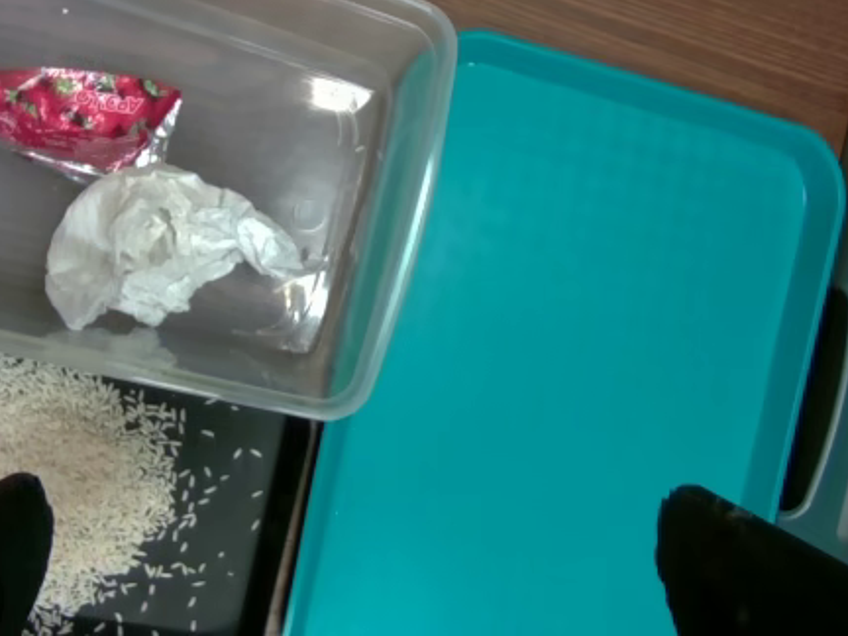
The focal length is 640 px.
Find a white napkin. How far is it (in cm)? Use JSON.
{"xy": [156, 232], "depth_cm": 32.3}
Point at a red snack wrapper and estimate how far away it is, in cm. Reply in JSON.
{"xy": [83, 118], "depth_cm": 32.7}
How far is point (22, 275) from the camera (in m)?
0.345
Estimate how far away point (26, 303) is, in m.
0.337
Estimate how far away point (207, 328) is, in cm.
36.0
